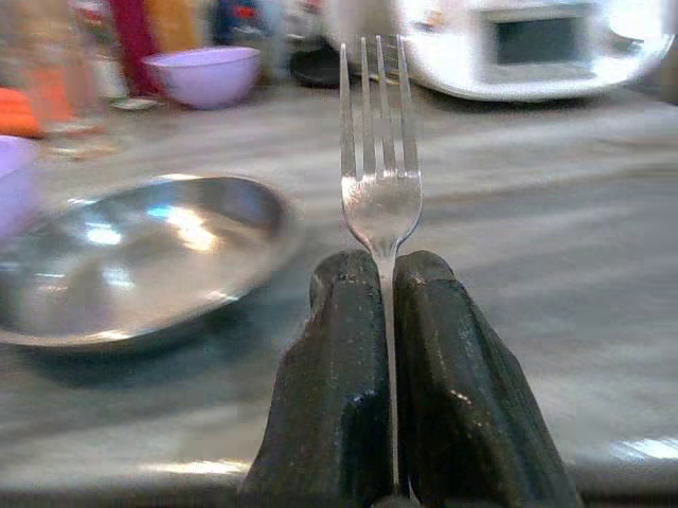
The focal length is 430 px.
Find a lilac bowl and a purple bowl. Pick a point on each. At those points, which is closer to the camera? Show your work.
Lilac bowl: at (19, 203), depth ≈ 22.5 cm
Purple bowl: at (208, 78), depth ≈ 53.4 cm
Depths: 22.5 < 53.4
Closer to the camera: lilac bowl
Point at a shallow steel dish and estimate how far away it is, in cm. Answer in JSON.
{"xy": [132, 264], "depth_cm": 24.3}
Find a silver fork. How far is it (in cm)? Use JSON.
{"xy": [382, 198], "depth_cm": 12.1}
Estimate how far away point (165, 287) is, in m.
0.225
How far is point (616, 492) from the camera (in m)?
0.137
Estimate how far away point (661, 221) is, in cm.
25.0
